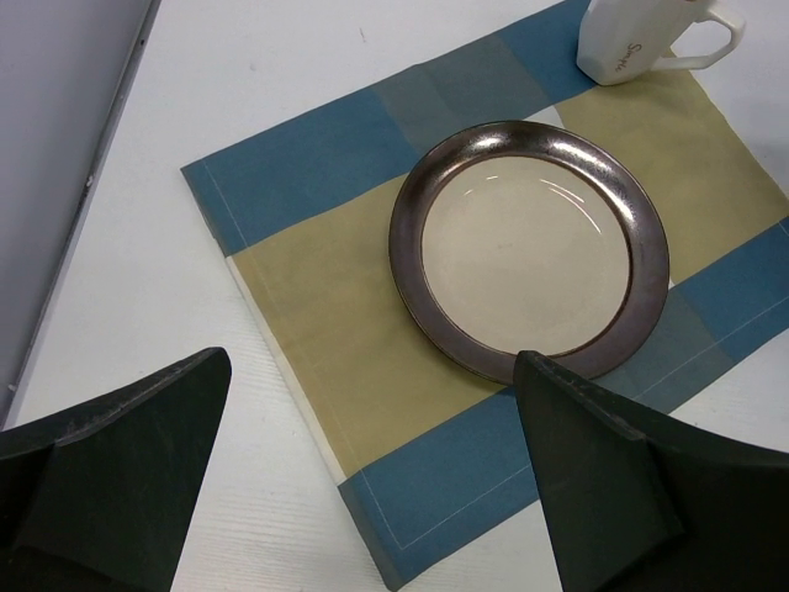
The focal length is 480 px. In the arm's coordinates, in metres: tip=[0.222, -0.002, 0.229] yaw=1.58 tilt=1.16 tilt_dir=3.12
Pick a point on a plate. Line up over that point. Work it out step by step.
Plate: pixel (530, 252)
Going straight down, the gripper lands at: (362, 406)
Error right in the picture ≈ 0.135 m
Error up in the picture ≈ 0.124 m
Picture right, in the arm's axes = (cos(yaw), sin(yaw)) = (cos(1.58), sin(1.58)) = (-0.009, 1.000)
Picture up, in the arm's axes = (-sin(yaw), cos(yaw)) = (-1.000, -0.009)
Move = error right * picture right + error up * picture up = 0.135 * (-0.009, 1.000) + 0.124 * (-1.000, -0.009) = (-0.125, 0.134) m
New position = tip + move = (0.222, -0.002) + (-0.125, 0.134) = (0.097, 0.132) m
Distance to move = sqrt((-0.125)^2 + 0.134^2) = 0.183 m
Lined up already (within 0.02 m)? 0.183 >= 0.02, so no
